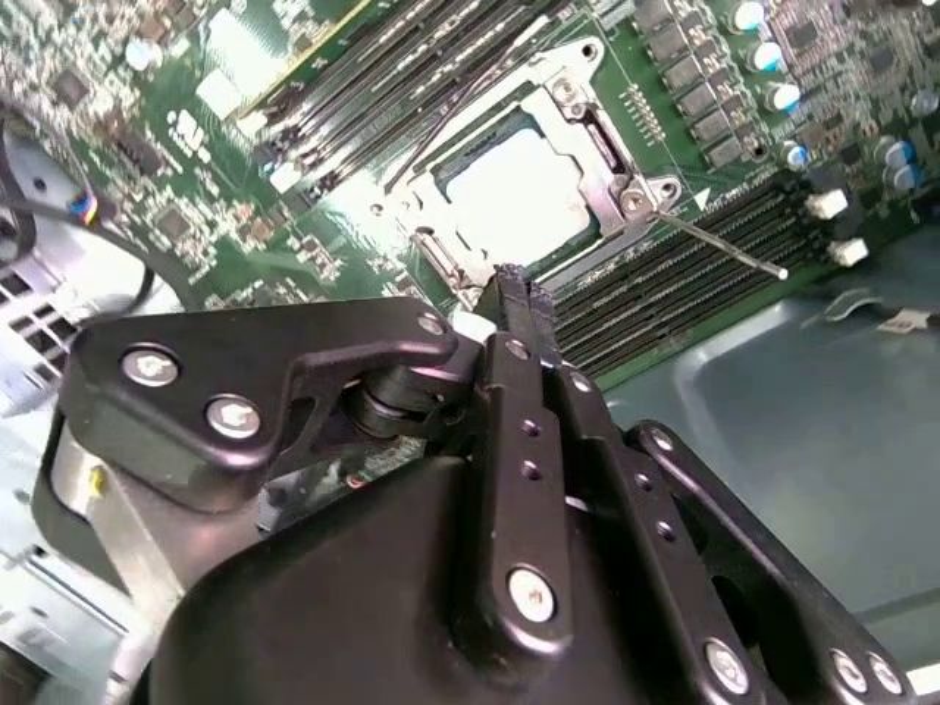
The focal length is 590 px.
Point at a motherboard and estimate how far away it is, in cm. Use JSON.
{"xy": [301, 150], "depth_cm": 21.2}
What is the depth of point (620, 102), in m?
0.200
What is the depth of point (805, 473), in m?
0.165
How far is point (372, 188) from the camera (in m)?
0.221
